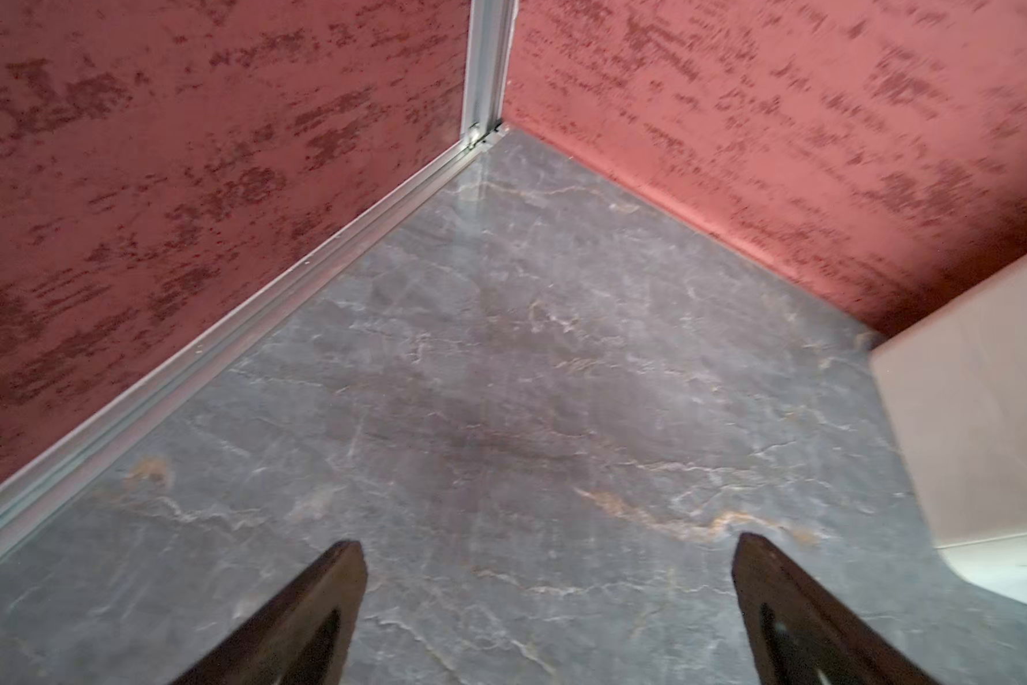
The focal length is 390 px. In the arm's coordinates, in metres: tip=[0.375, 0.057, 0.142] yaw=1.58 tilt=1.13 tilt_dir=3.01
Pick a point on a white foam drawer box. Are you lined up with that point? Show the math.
White foam drawer box: at (987, 412)
Where the gripper would land if lowered vertically: (479, 602)
Offset right in the image ≈ 0.342 m
Offset up in the image ≈ 0.107 m
Image right, in the arm's axes = (cos(yaw), sin(yaw)) = (cos(1.58), sin(1.58)) = (-0.009, 1.000)
Image up, in the arm's axes = (-sin(yaw), cos(yaw)) = (-1.000, -0.009)
Move = offset right × image right + offset up × image up = 0.342 × (-0.009, 1.000) + 0.107 × (-1.000, -0.009) = (-0.110, 0.341) m
New position = tip + move = (0.375, 0.057) + (-0.110, 0.341) = (0.265, 0.398) m
Distance to move = √((-0.110)² + 0.341²) = 0.358 m
Lined up (within 0.02 m)? 0.358 ≥ 0.02, so no
